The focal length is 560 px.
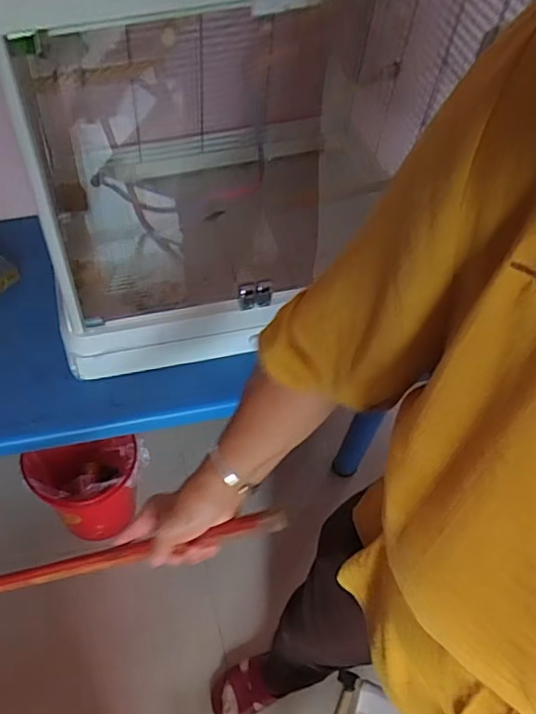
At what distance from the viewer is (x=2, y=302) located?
108.1 cm

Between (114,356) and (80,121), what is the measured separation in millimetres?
487

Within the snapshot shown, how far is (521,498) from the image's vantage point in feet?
0.850

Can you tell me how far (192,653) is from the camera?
1125 mm

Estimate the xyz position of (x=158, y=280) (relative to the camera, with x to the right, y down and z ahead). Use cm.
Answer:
(-22.7, -12.8, 109.6)

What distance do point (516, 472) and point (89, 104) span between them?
1073mm

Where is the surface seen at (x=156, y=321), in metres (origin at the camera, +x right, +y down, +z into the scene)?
(-0.196, -0.044, 0.925)

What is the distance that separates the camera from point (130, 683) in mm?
1078

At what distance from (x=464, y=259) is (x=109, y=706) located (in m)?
1.191

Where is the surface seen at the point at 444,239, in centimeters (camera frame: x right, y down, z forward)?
(7.2, -4.6, 28.1)

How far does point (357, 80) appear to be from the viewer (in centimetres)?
112.0

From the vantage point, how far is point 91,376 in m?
0.957

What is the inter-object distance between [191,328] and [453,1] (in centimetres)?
53.7

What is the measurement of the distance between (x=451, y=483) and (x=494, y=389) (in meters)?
0.051

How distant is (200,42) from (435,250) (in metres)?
0.913

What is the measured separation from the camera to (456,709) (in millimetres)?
353

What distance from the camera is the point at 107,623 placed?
3.734ft

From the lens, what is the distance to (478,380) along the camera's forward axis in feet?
0.895
